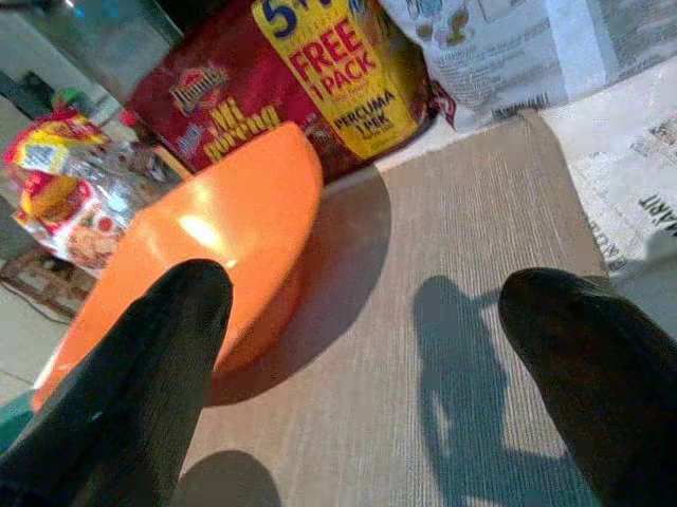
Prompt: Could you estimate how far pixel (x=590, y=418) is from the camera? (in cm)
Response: About 7.1 cm.

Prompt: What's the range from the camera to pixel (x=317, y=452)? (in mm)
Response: About 173 mm.

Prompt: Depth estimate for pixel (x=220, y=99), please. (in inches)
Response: About 10.6 in.

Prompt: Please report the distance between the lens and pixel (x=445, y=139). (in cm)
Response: About 25.5 cm.

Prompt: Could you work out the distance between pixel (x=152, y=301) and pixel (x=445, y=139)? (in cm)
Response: About 21.7 cm.

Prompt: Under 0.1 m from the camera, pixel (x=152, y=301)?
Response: Yep.

